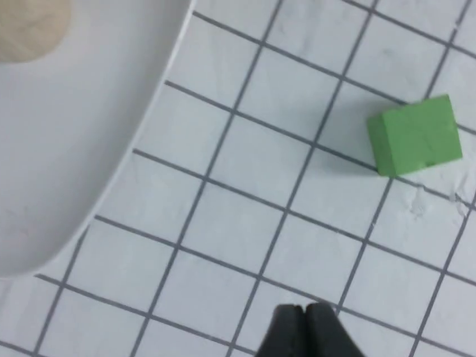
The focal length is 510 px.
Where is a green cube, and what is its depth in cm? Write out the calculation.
Position in the image: (413, 129)
Edges: (372, 148), (456, 125)
Size in pixels = √((456 - 372)² + (148 - 125)²) = 87 px
Real size ≈ 4.5 cm
Distance from the camera = focal length × real size / size in pixels = 510 × 4.5 / 87 = 26.4 cm
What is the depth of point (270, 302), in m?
0.286
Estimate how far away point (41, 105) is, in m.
0.265
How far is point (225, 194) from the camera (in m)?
0.284
